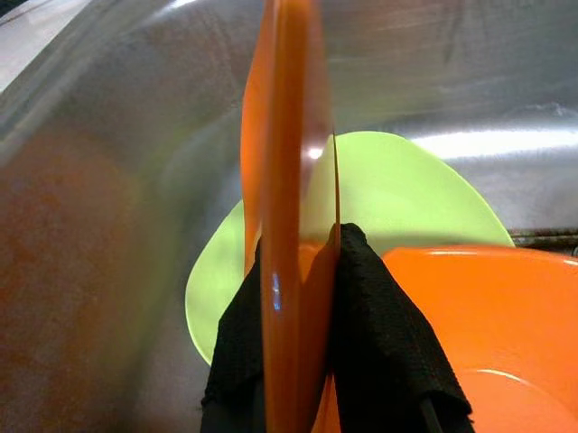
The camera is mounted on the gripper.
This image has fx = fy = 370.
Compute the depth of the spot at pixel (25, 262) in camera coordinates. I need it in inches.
Roughly 6.9in.
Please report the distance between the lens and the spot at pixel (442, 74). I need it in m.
It's roughly 0.256m from the lens.
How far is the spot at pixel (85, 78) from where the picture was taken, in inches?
Approximately 8.5in.
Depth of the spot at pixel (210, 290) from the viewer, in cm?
26.1cm.
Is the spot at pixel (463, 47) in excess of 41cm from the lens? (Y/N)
N
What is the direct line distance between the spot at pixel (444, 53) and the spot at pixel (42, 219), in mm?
I get 266mm.
